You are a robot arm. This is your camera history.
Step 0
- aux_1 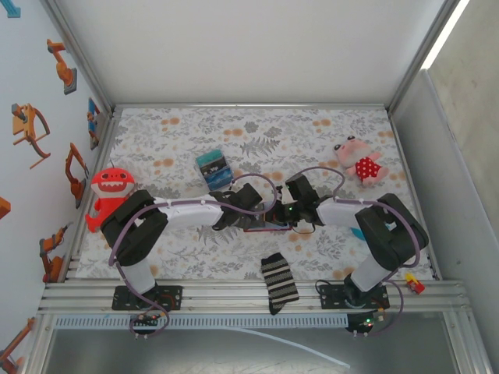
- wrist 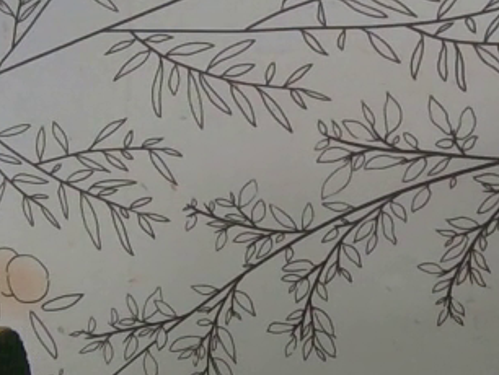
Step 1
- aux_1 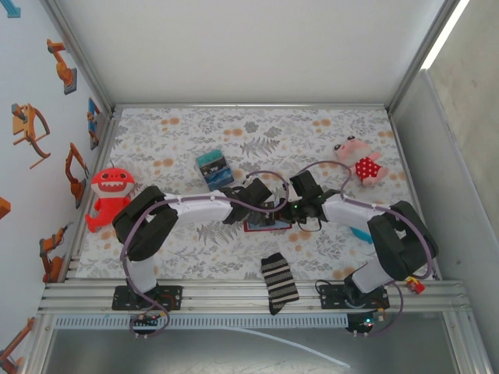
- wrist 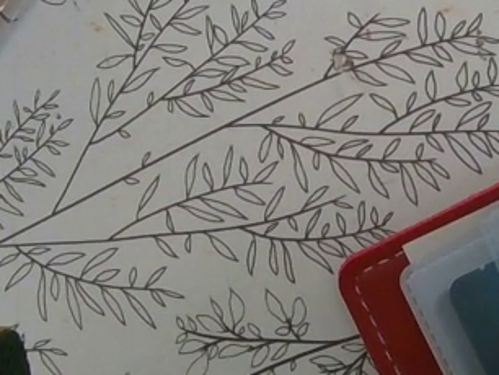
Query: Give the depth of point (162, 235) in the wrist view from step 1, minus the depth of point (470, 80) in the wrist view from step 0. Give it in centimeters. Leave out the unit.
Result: 3.0
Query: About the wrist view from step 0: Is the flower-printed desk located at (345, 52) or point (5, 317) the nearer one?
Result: flower-printed desk located at (345, 52)
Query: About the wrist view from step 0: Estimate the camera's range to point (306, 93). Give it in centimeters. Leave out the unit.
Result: 10.8
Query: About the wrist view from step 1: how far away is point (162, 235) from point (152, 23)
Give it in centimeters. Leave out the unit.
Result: 4.2
